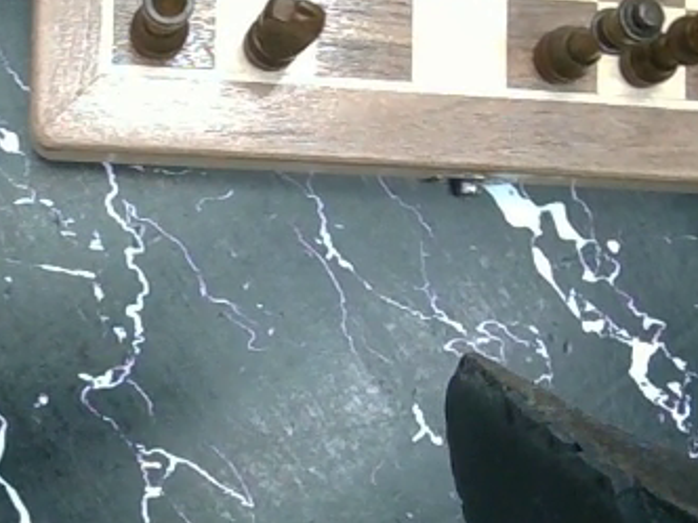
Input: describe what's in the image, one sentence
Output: A wooden chessboard with several dark brown pieces sits at the top of a dark, white-veined marble-look surface, with a dark gripper part at the bottom right.
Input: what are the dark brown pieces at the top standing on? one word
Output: Chessboard
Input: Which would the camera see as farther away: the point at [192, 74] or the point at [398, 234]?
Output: the point at [398, 234]
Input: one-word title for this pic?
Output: Chess
